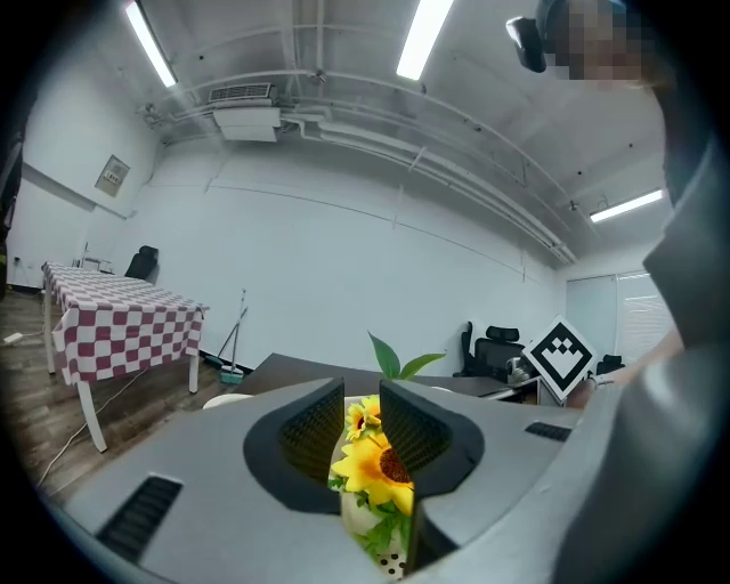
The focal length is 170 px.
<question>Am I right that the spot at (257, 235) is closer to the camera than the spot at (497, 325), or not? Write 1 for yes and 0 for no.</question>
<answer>1</answer>
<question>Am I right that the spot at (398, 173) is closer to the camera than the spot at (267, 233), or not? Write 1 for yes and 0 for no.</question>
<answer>0</answer>
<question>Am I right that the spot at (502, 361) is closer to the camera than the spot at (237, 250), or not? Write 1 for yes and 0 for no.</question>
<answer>1</answer>
